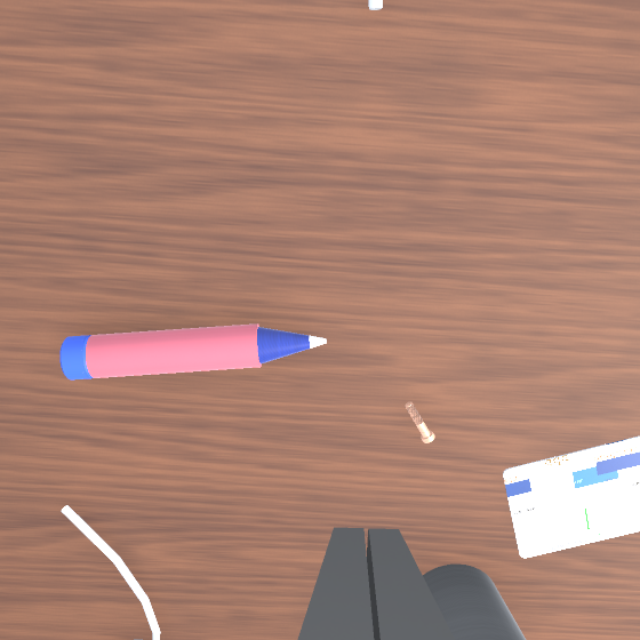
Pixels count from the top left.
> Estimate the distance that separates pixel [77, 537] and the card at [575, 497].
around 247 mm
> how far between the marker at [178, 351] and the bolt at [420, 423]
around 113 mm
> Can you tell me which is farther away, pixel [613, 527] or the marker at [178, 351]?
pixel [613, 527]
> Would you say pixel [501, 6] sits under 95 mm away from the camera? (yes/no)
no
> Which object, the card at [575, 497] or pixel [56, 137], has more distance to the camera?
the card at [575, 497]
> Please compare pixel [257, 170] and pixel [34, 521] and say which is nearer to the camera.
pixel [257, 170]
